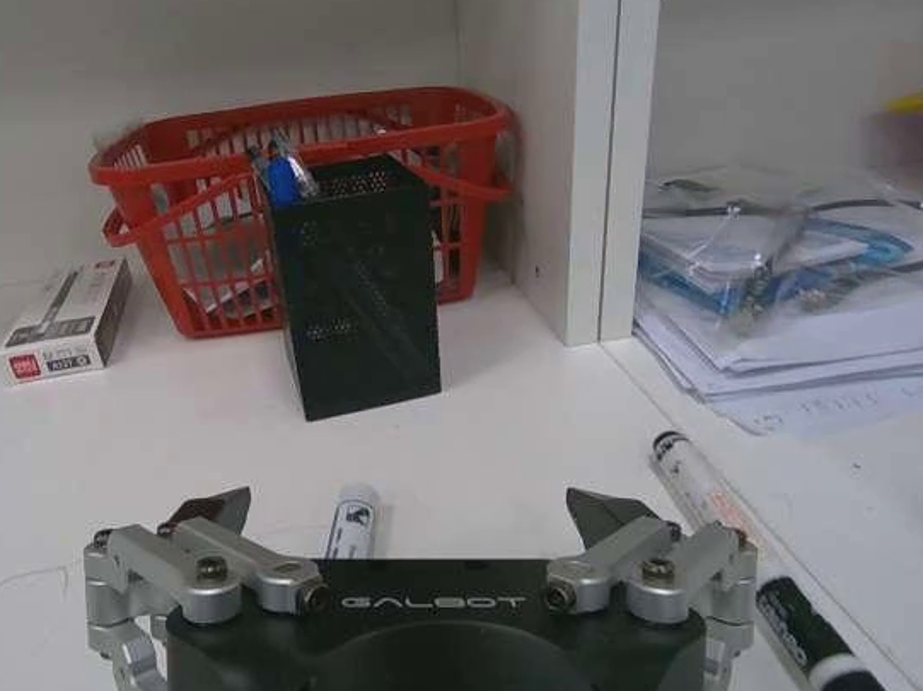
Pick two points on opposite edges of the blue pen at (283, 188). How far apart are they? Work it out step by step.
Actual size: about 2.0 cm
Opposite edges: (278, 157), (286, 206)
Size in the image = sqrt((286 - 278)^2 + (206 - 157)^2) = 50 px
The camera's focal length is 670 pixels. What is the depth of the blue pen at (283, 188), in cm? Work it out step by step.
Distance = focal length * actual size / size in the image = 670 * 2.0 / 50 = 26.8 cm
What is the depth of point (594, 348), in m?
0.370
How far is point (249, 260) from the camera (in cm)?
39.7
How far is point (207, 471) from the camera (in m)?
0.309
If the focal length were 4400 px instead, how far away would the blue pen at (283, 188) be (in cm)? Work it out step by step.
Distance = focal length * actual size / size in the image = 4400 * 2.0 / 50 = 176.0 cm
